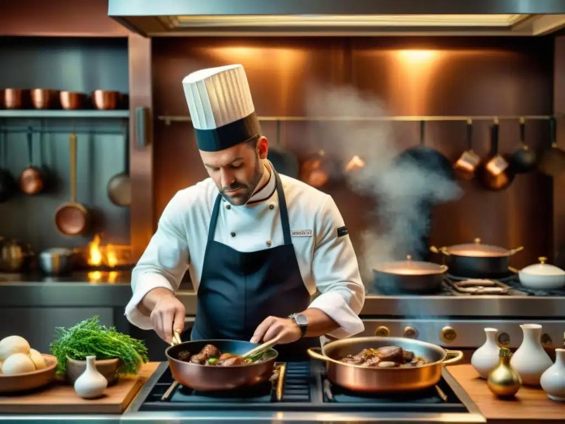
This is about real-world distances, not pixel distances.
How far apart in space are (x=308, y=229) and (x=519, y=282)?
1.74 m

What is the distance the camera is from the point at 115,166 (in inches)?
163

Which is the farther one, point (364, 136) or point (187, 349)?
point (364, 136)

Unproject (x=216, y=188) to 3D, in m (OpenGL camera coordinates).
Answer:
(-0.25, 0.09, -2.62)

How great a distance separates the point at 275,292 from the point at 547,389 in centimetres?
100

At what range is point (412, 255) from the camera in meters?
4.10

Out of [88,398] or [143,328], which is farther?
[143,328]

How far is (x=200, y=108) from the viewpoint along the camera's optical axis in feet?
7.31

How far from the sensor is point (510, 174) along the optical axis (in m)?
4.02

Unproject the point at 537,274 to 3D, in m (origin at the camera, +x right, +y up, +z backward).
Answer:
(1.29, -0.31, -3.52)

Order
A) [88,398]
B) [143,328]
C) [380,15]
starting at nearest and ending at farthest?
[88,398]
[143,328]
[380,15]

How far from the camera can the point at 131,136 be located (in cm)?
379

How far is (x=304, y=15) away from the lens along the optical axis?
2895 millimetres

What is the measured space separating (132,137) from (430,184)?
1.73m

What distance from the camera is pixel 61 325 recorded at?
3.61 metres

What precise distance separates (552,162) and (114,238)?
257cm

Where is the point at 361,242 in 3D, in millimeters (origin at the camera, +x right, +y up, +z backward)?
(470, -178, -4133)

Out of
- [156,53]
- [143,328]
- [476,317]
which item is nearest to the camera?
[143,328]

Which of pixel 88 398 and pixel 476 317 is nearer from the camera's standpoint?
pixel 88 398

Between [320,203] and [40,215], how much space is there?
7.32 feet

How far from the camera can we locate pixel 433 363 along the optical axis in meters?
1.84

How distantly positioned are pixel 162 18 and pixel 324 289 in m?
1.43

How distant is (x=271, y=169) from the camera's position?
259 cm
